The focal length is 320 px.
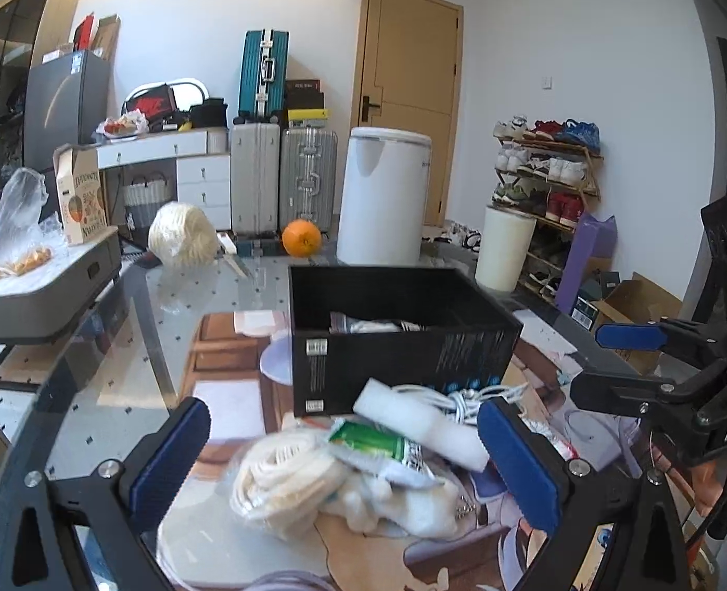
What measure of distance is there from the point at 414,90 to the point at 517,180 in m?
1.160

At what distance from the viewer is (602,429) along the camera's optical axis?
21.9 cm

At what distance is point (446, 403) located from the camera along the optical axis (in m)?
0.218

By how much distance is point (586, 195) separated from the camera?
1327mm

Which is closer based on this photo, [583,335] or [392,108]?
[583,335]

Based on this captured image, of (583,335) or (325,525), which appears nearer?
(325,525)

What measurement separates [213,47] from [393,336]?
2.513 meters

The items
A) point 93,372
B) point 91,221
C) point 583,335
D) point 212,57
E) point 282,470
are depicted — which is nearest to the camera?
point 282,470

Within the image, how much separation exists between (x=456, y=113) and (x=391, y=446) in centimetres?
290.1

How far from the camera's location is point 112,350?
25.2cm

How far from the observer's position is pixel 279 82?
1578 mm

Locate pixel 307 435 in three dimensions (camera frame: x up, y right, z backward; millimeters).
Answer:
(-82, -32, -175)

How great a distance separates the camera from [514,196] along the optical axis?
172.9 cm

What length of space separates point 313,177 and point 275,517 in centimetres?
196.5

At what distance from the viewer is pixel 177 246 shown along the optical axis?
1.326 feet

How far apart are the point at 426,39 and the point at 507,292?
2643 mm

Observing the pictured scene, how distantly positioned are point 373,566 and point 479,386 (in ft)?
0.550

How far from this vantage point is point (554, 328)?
396 millimetres

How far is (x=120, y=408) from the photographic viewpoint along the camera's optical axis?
19.1cm

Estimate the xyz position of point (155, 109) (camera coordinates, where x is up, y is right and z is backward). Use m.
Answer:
(1.257, -1.350, -1.524)

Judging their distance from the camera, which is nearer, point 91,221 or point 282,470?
point 282,470

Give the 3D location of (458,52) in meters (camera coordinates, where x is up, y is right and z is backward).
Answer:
(2.118, 0.859, -2.114)

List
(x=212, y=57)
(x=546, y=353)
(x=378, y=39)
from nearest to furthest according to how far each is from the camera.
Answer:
(x=546, y=353) < (x=212, y=57) < (x=378, y=39)
